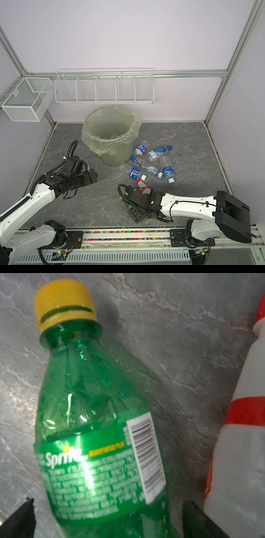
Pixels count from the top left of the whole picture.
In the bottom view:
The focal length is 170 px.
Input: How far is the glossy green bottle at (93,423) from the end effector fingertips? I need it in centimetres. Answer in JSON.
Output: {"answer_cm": 5.4}
